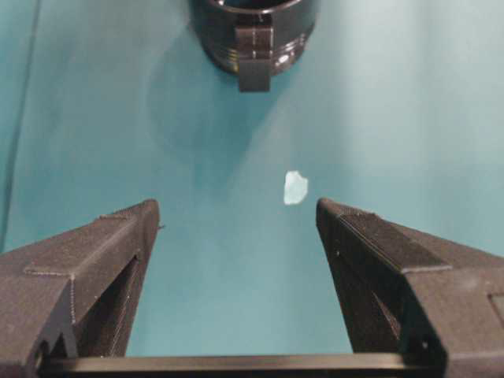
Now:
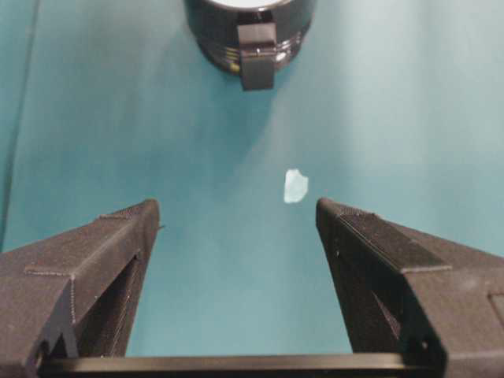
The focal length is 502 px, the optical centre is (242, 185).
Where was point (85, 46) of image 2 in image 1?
[86, 46]
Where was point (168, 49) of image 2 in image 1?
[168, 50]
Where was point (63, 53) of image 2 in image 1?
[64, 54]
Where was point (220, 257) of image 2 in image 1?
[220, 258]
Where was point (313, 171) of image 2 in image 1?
[313, 171]
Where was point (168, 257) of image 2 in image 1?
[168, 257]
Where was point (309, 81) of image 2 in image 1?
[309, 82]
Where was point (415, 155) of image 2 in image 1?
[415, 156]
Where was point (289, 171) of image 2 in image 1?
[289, 172]
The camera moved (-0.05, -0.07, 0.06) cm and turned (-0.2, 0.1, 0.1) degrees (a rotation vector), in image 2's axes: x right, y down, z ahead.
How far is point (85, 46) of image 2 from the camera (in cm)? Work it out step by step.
Same point in image 1: (86, 46)
Lens distortion: small
Without the rotation = (86, 46) rotated by (0.2, -0.1, -0.1) degrees = (85, 44)
Disparity in y = 44 - 46 = -2 px, too small to triangulate
Depth by eye: about 29.6 cm
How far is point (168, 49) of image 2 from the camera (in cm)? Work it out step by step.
Same point in image 1: (168, 50)
Lens distortion: small
Without the rotation = (168, 50) rotated by (0.2, -0.1, -0.1) degrees = (167, 48)
Disparity in x = 167 - 168 = -1 px, too small to triangulate
Depth by eye: about 29.4 cm
